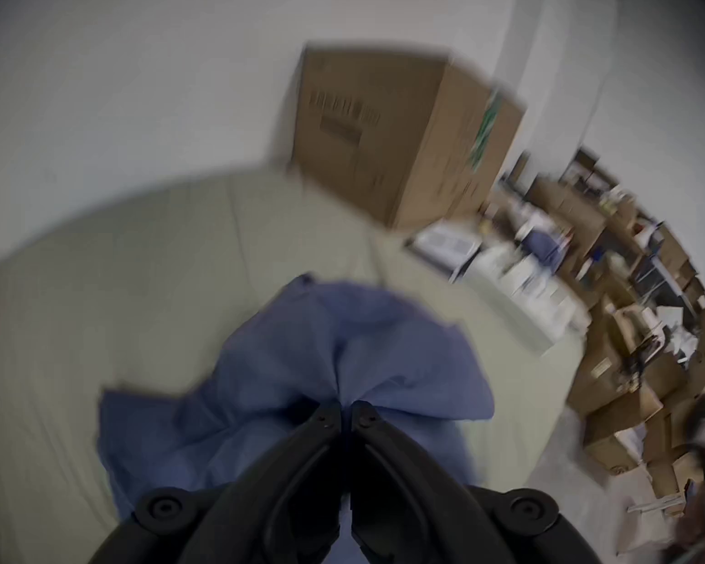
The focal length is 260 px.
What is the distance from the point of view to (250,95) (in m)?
0.709

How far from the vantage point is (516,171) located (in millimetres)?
1998

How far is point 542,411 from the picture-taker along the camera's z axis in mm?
366

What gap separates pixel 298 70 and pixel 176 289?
87.1 centimetres

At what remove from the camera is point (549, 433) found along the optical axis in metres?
0.335

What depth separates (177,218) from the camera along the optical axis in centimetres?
50.1

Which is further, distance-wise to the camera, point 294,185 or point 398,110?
point 294,185

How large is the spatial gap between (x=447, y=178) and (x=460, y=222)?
7.81 inches

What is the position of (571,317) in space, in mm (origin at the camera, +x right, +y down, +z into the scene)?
(560, 83, 504)

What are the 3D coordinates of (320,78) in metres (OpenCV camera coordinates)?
(-0.099, -0.658, 0.666)

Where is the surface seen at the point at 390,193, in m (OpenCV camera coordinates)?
(0.096, -0.223, 0.621)

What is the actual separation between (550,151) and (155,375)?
119.20 inches

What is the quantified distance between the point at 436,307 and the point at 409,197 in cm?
29.9

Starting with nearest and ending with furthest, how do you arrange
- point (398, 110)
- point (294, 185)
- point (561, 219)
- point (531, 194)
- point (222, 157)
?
point (398, 110) < point (294, 185) < point (222, 157) < point (561, 219) < point (531, 194)

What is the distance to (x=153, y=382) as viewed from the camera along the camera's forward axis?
25.9 cm

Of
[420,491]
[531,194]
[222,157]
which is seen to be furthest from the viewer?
[531,194]

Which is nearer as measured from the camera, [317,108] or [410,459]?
[410,459]

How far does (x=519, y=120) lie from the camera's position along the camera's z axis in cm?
66.0

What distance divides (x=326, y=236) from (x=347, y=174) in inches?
10.73

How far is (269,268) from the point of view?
456 millimetres

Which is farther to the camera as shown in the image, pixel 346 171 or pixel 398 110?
pixel 346 171

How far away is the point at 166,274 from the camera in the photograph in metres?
0.387

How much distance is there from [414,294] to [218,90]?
87.0 cm
